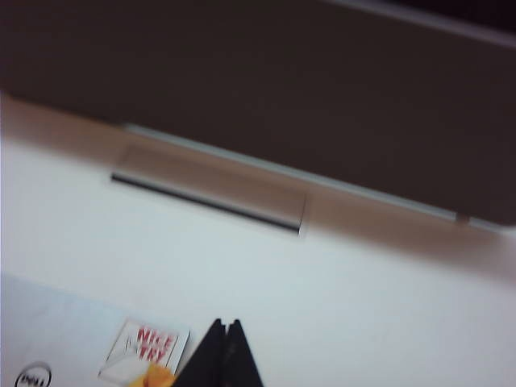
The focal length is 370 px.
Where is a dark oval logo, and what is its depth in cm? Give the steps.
Pixel: (36, 375)
Edge pixels: (19, 374), (51, 374)
Apparent span = 51 - 19 = 32 px
Real span ~ 3.8 cm
Depth = focal length * real span / apparent span = 370 * 3.8 / 32 = 43.9 cm
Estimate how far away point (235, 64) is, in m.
0.590
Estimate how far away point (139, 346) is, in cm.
49.4
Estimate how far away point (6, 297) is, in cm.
51.1
